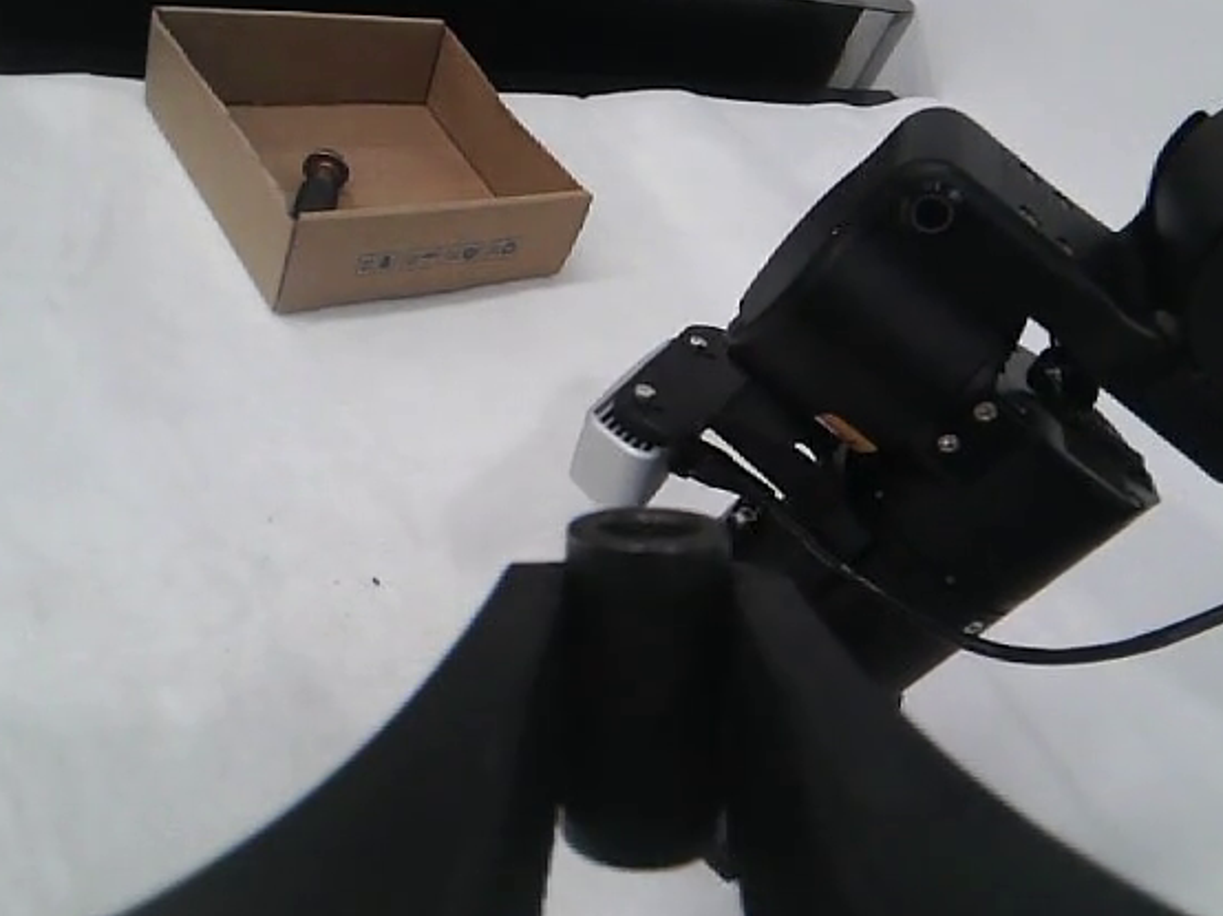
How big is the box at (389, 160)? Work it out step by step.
Actual size ≈ 16.6 cm
Opposite edges: (182, 160), (555, 160)
Size in the image = 555 − 182 = 373 px
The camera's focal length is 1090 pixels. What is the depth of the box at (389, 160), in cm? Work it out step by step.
Distance from the camera = focal length × actual size ÷ size in the image = 1090 × 16.6 ÷ 373 = 48.5 cm
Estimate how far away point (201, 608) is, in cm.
33.7
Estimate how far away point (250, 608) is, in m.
0.344
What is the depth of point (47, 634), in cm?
31.3
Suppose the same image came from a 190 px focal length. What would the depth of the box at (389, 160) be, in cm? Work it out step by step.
Distance from the camera = focal length × actual size ÷ size in the image = 190 × 16.6 ÷ 373 = 8.5 cm
